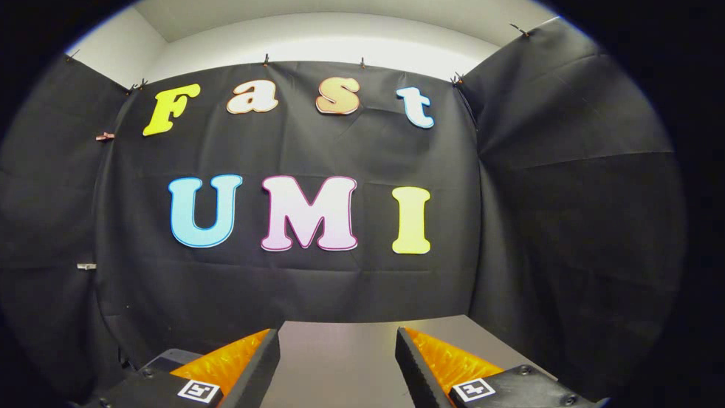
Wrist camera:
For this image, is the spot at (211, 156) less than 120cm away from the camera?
yes

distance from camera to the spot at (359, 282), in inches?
31.7in

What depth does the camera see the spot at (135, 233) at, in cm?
65.4cm

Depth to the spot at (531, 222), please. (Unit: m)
0.732m

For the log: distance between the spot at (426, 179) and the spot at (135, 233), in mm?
1243mm

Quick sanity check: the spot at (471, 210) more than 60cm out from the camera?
yes

